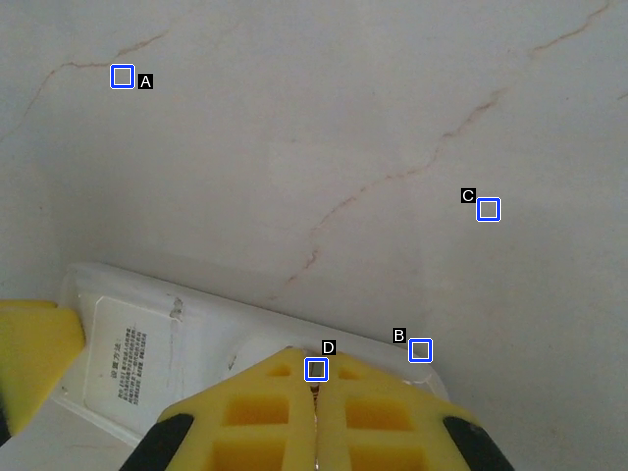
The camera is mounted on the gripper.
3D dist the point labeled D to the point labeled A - 14.4 cm
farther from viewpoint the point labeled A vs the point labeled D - The point labeled A
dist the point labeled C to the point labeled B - 4.1 cm
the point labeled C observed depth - 9.8 cm
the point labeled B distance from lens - 10.3 cm
